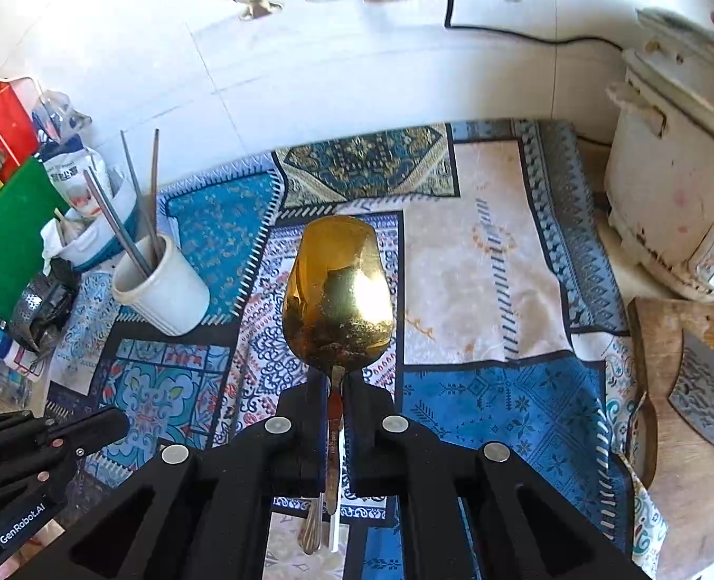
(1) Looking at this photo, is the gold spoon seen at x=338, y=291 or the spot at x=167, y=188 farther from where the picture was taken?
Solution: The spot at x=167, y=188 is the more distant one.
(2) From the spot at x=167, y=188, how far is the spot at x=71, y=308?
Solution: Best guess: 0.235 m.
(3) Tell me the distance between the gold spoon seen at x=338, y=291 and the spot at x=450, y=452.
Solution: Close to 0.051 m.
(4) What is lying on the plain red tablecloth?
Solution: The cloth is patterned patchwork, not plain red.
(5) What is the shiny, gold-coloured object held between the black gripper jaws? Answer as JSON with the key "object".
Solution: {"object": "spoon"}
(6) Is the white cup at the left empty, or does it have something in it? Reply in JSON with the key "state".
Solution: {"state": "has something in it"}
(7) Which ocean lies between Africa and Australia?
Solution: The Indian Ocean lies between Africa and Australia.
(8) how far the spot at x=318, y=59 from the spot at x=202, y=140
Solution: 0.205 m
